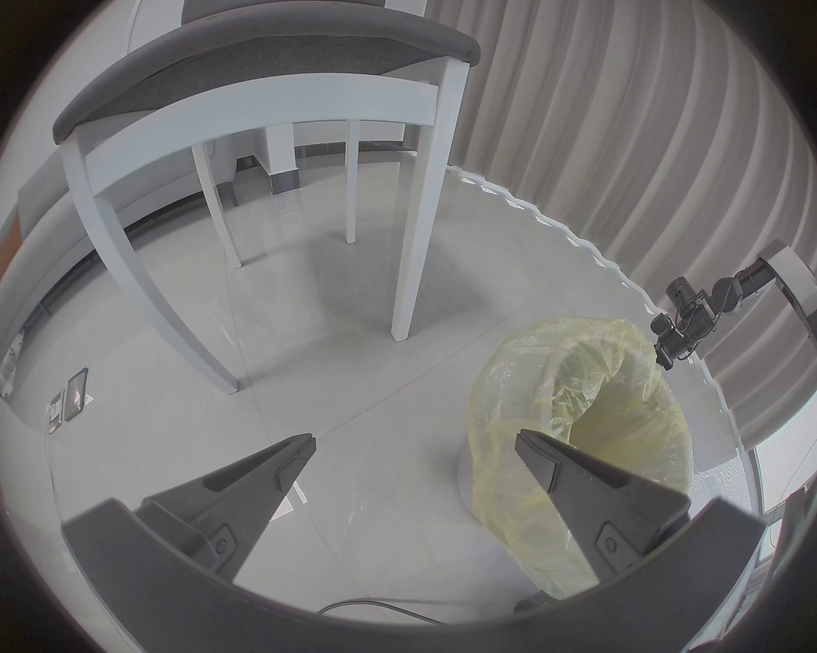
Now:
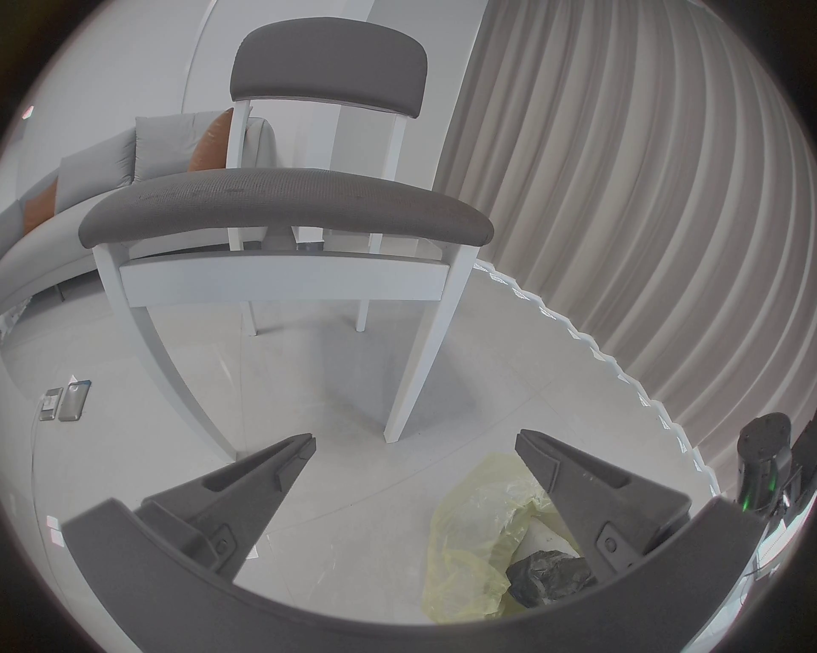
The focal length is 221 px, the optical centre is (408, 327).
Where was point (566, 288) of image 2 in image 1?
[561, 195]
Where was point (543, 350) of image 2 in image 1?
[545, 252]
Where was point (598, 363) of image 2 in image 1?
[600, 269]
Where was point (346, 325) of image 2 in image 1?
[335, 239]
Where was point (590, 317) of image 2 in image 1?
[589, 223]
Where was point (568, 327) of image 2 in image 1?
[567, 235]
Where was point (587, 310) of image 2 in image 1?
[585, 217]
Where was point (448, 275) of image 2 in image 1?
[438, 97]
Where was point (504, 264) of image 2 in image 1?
[494, 175]
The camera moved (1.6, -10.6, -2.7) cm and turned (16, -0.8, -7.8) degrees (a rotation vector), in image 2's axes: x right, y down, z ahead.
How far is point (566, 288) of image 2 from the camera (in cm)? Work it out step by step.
Same point in image 1: (561, 195)
Lens distortion: too large to triangulate
Depth ≈ 112.4 cm
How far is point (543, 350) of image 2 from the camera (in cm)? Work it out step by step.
Same point in image 1: (545, 252)
Lens distortion: too large to triangulate
Depth ≈ 89.4 cm
